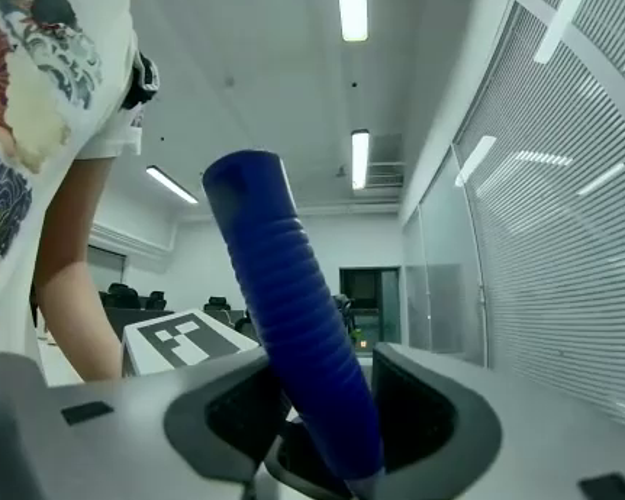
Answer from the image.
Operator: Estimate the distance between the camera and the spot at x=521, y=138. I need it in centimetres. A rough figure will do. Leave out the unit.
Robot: 79
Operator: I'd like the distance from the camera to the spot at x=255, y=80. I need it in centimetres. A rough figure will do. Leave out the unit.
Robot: 220
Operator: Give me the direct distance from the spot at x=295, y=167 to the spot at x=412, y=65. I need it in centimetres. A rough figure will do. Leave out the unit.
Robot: 241
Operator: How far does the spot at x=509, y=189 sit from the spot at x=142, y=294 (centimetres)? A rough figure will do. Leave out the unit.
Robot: 602
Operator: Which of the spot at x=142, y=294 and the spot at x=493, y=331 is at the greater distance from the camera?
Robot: spot at x=142, y=294
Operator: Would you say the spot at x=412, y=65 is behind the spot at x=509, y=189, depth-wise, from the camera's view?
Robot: Yes
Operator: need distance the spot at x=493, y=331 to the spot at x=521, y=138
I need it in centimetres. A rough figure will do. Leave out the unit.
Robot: 117
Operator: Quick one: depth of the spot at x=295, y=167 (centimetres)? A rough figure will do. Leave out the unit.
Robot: 370
